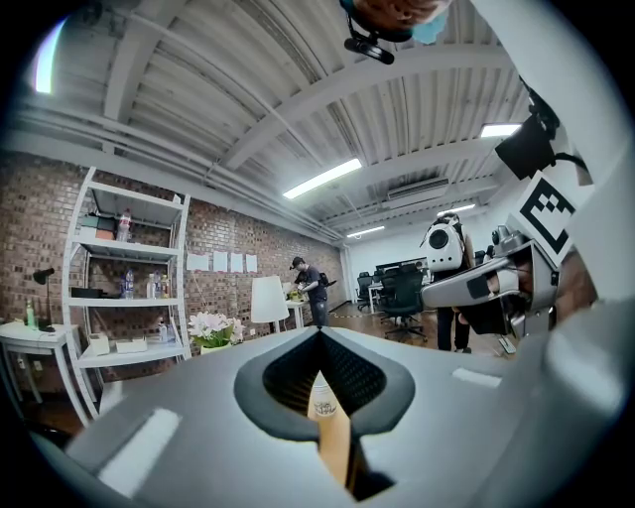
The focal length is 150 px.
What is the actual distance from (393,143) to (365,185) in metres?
0.855

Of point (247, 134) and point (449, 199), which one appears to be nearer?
point (247, 134)

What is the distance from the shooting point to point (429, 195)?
2828 millimetres

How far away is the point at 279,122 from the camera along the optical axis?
1.228 metres

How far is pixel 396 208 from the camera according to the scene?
144.91 inches

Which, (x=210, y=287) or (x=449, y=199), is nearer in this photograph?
(x=210, y=287)

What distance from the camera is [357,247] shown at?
5536 mm

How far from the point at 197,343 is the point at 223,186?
86.36 inches

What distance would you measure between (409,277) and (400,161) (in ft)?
6.585

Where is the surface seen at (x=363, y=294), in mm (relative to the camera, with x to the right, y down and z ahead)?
(1492, 1258, 4485)

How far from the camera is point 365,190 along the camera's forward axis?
3.223 metres

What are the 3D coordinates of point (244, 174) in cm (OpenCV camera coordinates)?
(-122.0, -137.1, 223.0)

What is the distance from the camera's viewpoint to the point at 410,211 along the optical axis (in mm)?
4372

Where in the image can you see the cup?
(323, 397)

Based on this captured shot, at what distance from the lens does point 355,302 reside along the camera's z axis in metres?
5.546

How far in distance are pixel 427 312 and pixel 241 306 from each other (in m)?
3.756

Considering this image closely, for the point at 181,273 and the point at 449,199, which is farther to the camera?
the point at 449,199

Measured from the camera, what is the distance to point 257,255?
8.336ft
